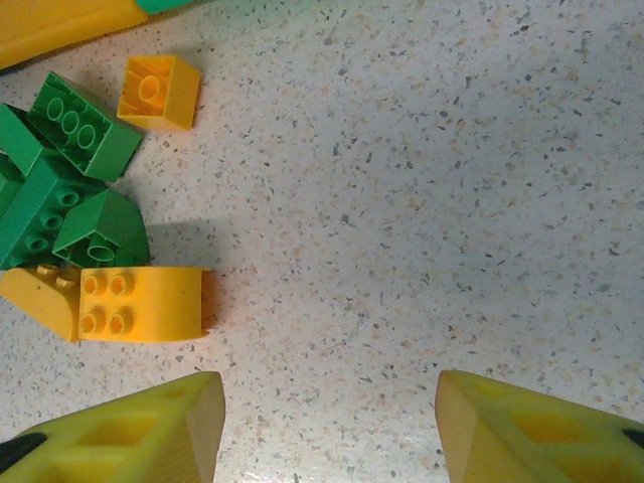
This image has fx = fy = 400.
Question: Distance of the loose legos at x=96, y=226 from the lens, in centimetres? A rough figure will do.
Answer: 18 cm from the camera.

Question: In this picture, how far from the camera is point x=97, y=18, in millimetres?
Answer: Around 192 mm.

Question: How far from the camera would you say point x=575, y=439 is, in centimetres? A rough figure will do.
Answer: 7 cm.

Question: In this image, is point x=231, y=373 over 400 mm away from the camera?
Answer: Nope.

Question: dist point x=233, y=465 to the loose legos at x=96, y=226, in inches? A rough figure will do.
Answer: Looks like 5 in.

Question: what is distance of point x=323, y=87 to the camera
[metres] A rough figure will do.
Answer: It's about 0.18 m away.

